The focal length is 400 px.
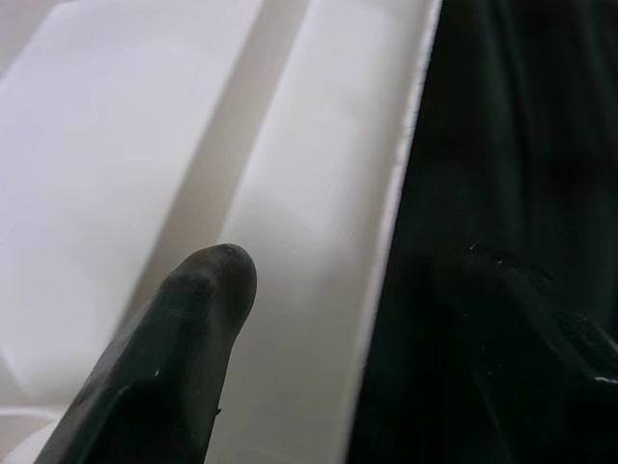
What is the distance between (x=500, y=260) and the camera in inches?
3.09

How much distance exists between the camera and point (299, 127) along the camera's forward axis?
0.469 ft

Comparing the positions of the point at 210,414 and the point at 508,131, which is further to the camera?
the point at 508,131

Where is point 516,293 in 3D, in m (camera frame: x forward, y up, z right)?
(0.068, -0.011, 0.035)

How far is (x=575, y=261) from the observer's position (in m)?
0.111

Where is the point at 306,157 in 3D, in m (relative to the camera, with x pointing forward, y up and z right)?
(0.138, 0.026, -0.002)

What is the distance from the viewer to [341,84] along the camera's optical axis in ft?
0.487

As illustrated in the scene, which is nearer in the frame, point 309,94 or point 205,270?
point 205,270

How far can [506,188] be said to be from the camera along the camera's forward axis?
4.71 inches

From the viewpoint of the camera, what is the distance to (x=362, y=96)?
145mm

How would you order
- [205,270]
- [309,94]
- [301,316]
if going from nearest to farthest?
[205,270] < [301,316] < [309,94]

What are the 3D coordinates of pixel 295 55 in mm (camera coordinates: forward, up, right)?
(153, 69, -7)

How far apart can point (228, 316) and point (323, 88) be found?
102 mm

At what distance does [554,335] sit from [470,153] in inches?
3.05

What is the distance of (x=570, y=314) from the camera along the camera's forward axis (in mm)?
63

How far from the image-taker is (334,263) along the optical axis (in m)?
0.117

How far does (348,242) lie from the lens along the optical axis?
0.120 meters

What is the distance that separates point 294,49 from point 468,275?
115mm

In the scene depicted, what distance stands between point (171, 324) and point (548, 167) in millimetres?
120

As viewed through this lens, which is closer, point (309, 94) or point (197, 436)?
point (197, 436)

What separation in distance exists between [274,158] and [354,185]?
0.100 feet

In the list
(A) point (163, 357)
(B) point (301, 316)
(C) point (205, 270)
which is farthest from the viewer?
(B) point (301, 316)
